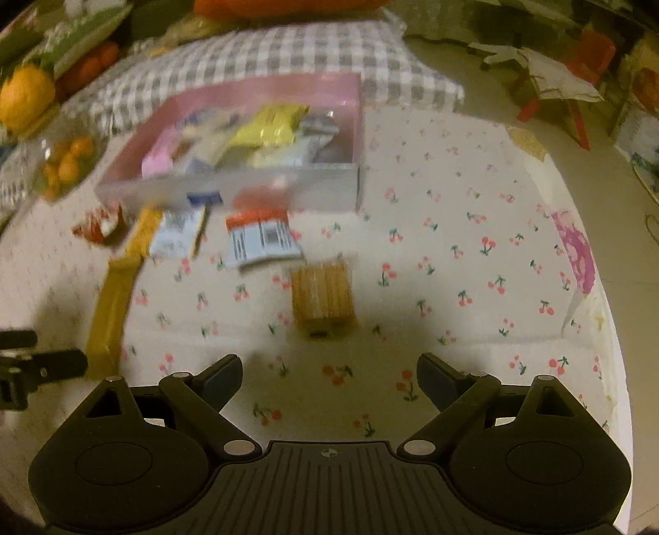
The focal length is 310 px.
Locate an orange-and-white packet with one point. <177, 234>
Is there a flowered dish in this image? no
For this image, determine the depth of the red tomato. I'd need a view that shows the red tomato, and this one doesn't.
Give a pixel on the long gold bar, and its distance along the optical axis in centimeters. <109, 312>, 19.4 centimeters
Depth check: which is nearer the camera, pixel <356, 87> or pixel <372, 295>? pixel <372, 295>
